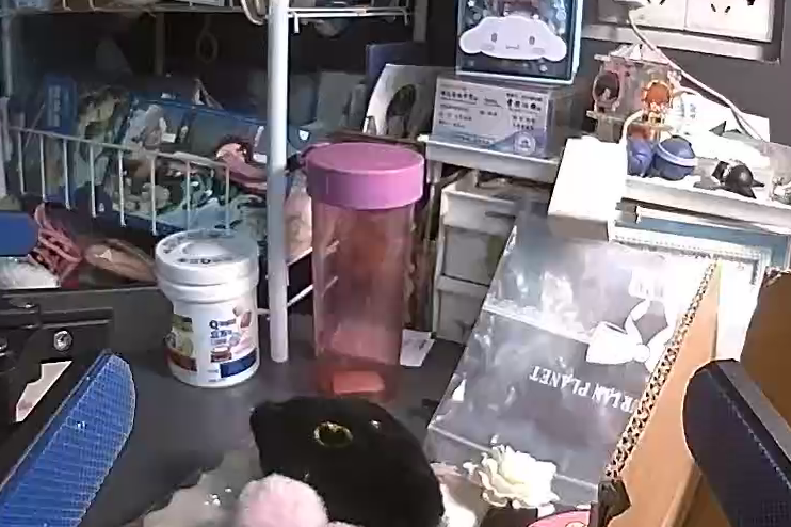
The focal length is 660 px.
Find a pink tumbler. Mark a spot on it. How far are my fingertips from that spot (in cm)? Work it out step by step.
Where the fingertips would meet: at (407, 352), depth: about 12.9 cm
Pink tumbler: at (364, 187), depth: about 36.7 cm
Ahead = object depth - fingertip depth = 36.7 - 12.9 = 23.8 cm
Right of the fingertips: about -2.2 cm
Down from the fingertips: about -2.7 cm
Total distance = sqrt(ahead^2 + right^2 + down^2) = sqrt(23.8^2 + (-2.2)^2 + (-2.7)^2) = 24.1 cm
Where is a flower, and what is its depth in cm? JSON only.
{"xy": [506, 476], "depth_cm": 31.2}
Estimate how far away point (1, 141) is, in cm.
56.9
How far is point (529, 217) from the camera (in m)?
0.43
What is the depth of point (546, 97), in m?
0.45
